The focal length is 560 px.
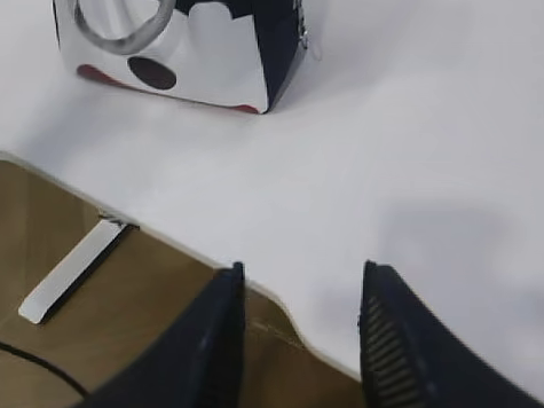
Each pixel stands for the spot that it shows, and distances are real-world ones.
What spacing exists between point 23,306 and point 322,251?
1.11 metres

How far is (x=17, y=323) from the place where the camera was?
1.39 m

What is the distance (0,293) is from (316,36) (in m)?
1.12

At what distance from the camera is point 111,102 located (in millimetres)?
608

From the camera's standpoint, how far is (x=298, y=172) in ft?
1.79

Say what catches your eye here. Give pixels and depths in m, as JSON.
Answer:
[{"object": "lunch bag", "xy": [184, 17], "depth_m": 0.501}]

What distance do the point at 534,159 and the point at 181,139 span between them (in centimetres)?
35.4

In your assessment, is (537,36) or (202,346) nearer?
(202,346)

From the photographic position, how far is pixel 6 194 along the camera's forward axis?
5.261ft

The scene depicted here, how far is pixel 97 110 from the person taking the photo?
1.971 ft

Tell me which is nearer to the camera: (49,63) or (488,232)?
(488,232)

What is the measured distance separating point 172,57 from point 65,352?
3.290 ft

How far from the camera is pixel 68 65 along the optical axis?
637mm

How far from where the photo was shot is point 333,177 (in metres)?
0.54

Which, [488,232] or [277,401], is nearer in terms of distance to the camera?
[488,232]

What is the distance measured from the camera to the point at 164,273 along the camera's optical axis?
1.46 m

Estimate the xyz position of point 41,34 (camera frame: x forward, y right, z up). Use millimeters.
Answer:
(673, -268, 198)

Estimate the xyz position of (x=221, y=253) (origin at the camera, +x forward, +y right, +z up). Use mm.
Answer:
(496, -44, -43)
